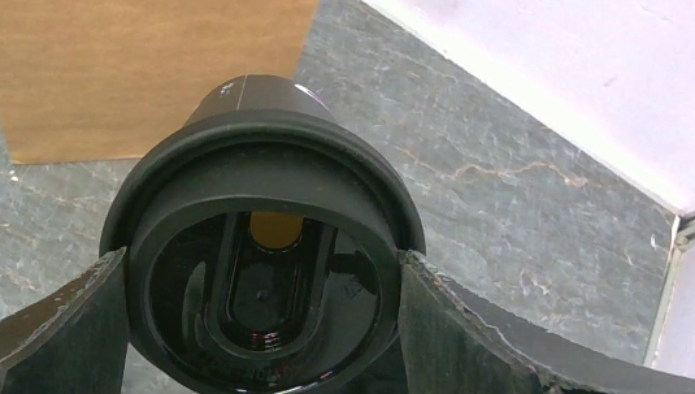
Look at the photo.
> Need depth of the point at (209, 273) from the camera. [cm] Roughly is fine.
around 14 centimeters
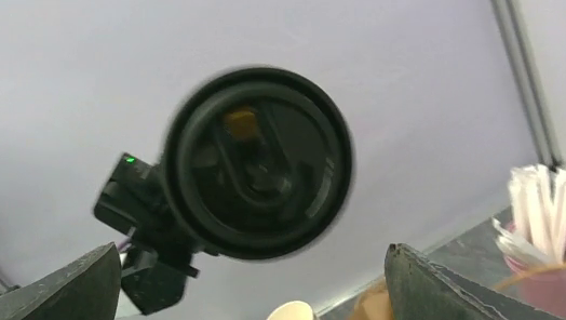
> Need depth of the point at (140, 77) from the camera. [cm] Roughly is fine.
around 75 centimeters
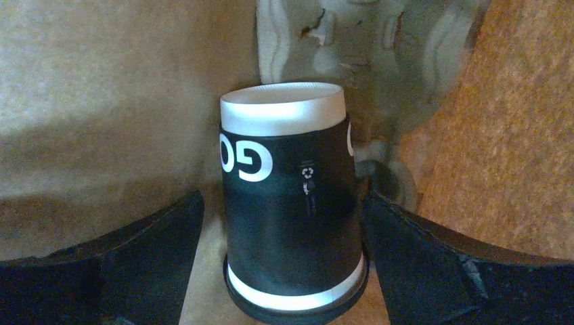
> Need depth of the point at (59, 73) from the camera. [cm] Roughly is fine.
around 9 centimeters
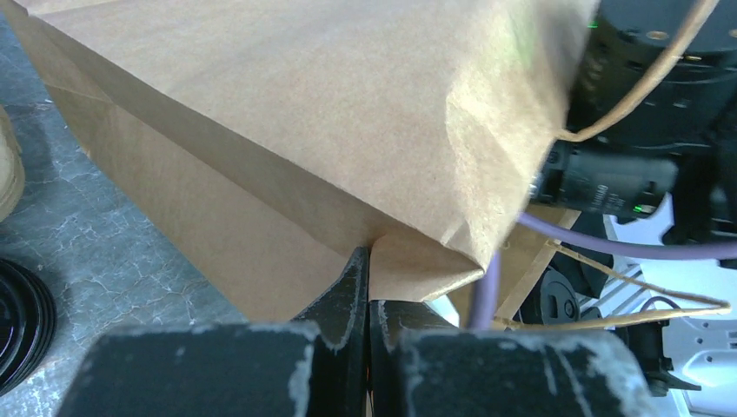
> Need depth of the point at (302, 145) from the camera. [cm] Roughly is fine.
around 12 centimeters
